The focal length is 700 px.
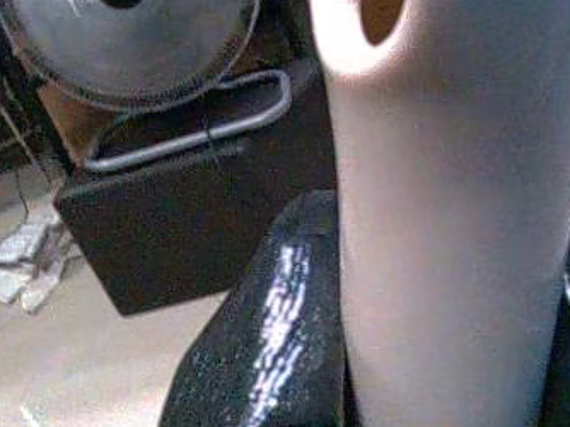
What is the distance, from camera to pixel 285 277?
0.066 m

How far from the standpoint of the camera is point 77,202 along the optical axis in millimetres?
1196

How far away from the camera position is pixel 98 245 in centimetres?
124.6

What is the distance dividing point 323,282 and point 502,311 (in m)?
0.017

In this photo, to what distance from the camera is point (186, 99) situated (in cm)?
116.6

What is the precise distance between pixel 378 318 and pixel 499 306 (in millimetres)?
10

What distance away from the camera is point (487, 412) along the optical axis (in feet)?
0.201

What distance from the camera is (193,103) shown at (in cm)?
128.0

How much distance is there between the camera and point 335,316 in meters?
0.064

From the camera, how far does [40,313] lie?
1.434 metres

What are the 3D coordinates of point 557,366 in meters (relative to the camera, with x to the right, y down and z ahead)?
(0.024, 0.014, 0.061)

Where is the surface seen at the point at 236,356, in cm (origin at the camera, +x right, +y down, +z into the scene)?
(-0.4, 1.2, 6.3)

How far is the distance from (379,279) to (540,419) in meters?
0.023

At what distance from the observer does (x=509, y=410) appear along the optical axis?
0.204 feet

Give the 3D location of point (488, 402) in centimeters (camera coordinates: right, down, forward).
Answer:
(1.8, 1.6, 6.1)
